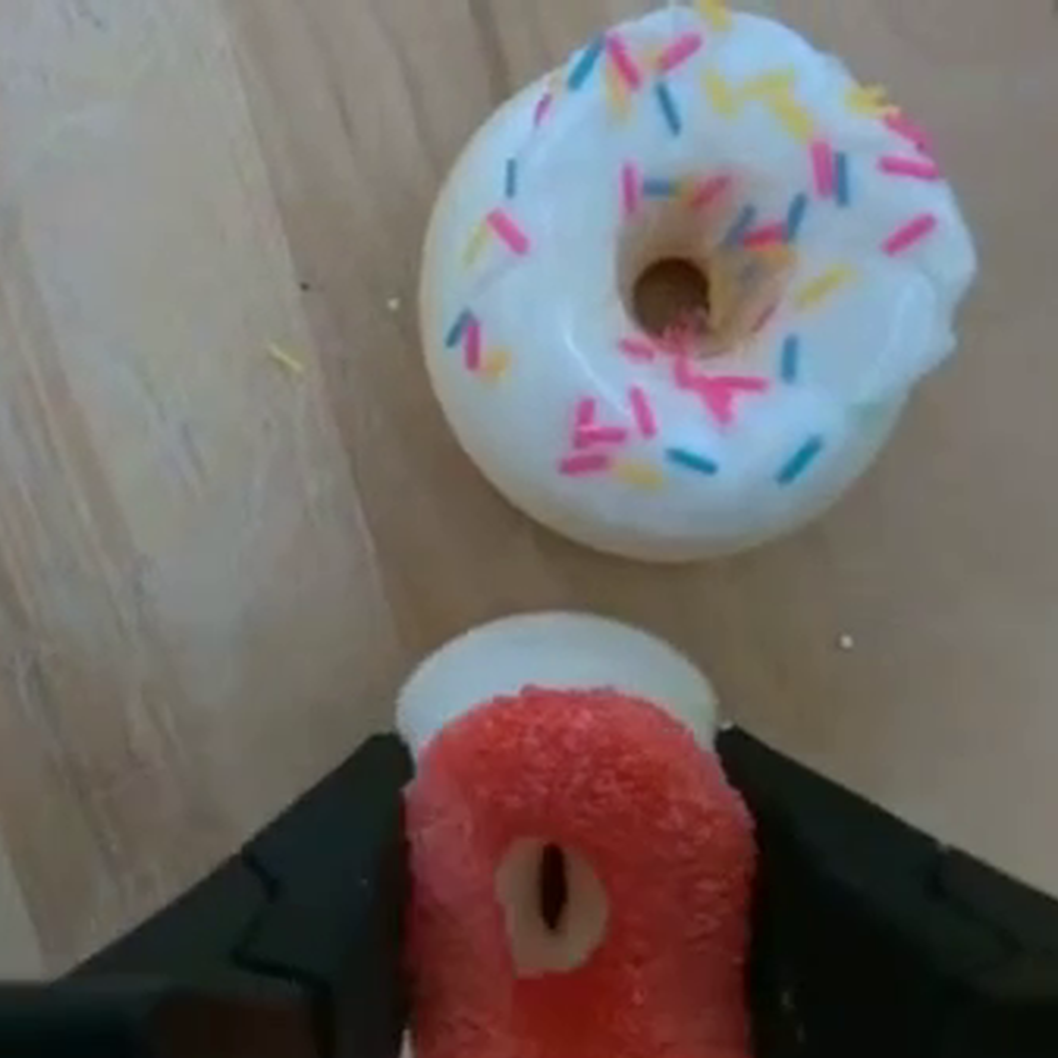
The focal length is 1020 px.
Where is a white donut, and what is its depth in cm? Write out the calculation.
Pixel: (704, 155)
Edge pixels: (521, 507), (844, 63)
Size in the image = sqrt((844 - 521)^2 + (507 - 63)^2) = 549 px
Physical size: about 4.9 cm
Distance = focal length * physical size / size in the image = 1020 * 4.9 / 549 = 9.1 cm
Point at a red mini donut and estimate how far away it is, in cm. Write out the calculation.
Pixel: (601, 1047)
Edge pixels: (412, 908), (748, 908)
Size in the image = 748 - 412 = 336 px
Physical size: about 2.8 cm
Distance = focal length * physical size / size in the image = 1020 * 2.8 / 336 = 8.5 cm
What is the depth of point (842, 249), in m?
0.090
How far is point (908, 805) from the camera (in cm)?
11.7
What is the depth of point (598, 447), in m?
0.091
